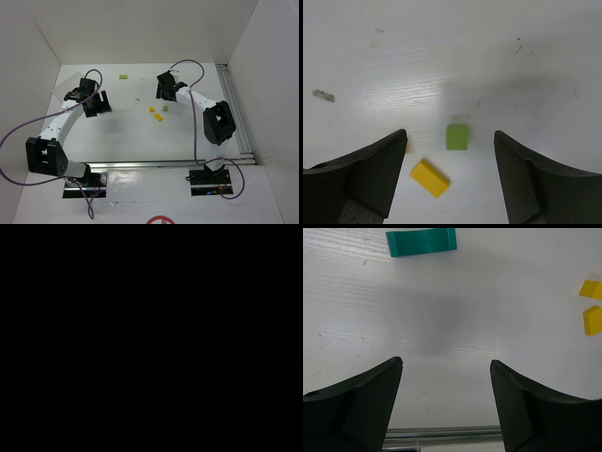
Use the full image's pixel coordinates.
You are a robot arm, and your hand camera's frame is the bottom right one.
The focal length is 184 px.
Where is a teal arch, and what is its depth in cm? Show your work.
Pixel: (421, 242)
Opposite edges: (388, 244), (456, 239)
Size in pixels = sqrt((456 - 388)^2 + (244 - 239)^2) = 68 px
Actual size: about 7.5 cm
Depth = focal length * actual size / size in pixels = 184 * 7.5 / 68 = 20.3 cm
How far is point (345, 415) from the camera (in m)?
0.073
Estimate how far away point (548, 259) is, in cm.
26.5
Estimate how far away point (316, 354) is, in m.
0.246
